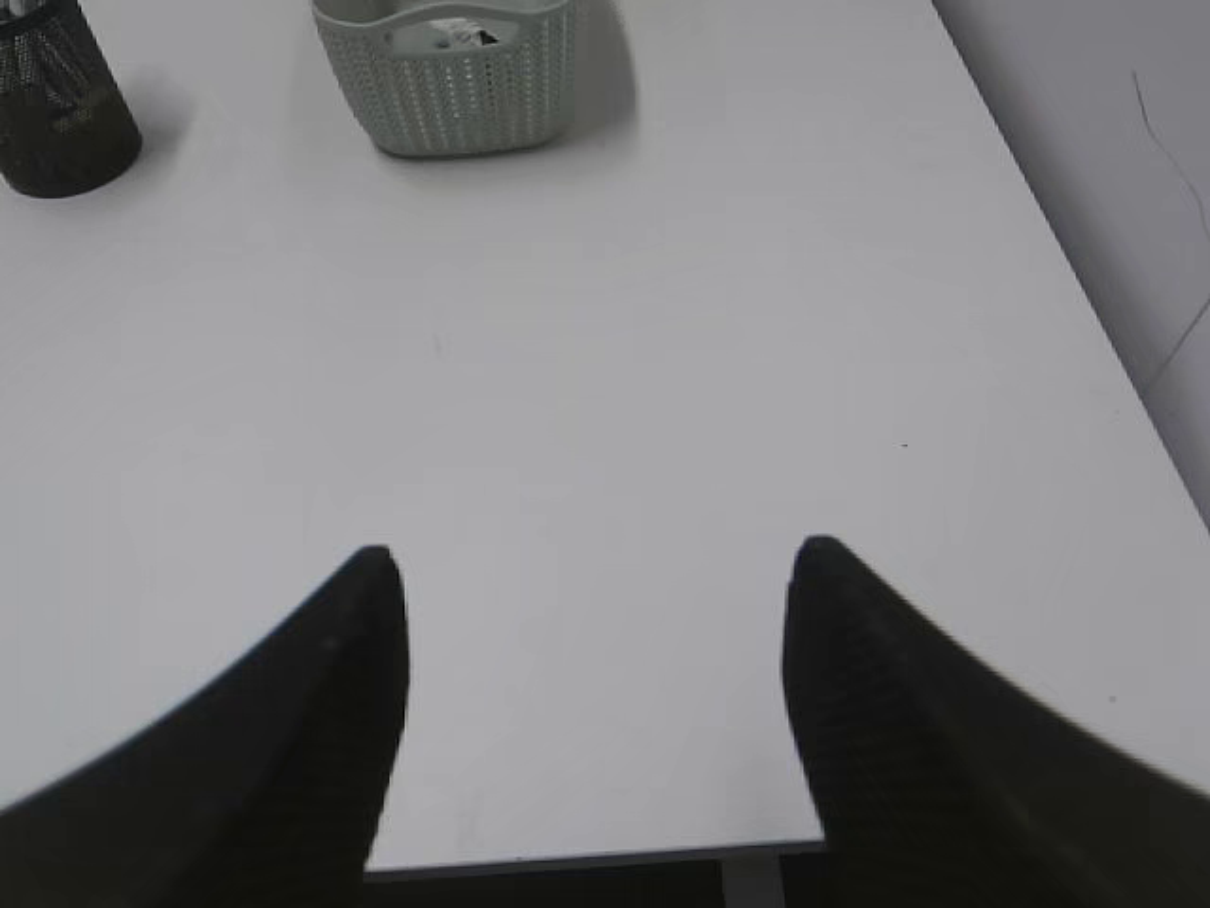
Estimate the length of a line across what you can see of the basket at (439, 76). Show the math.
Real size ≈ 12.7 cm
Edge pixels: (337, 78), (573, 78)
Apparent size = 573 - 337 = 236 px
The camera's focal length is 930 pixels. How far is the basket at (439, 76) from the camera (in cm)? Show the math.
Distance = focal length · real size / apparent size = 930 · 12.7 / 236 = 50.0 cm
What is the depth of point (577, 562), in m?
0.38
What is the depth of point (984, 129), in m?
0.54
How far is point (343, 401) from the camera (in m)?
0.43
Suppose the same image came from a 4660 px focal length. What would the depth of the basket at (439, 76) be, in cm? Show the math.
Distance = focal length · real size / apparent size = 4660 · 12.7 / 236 = 250.8 cm
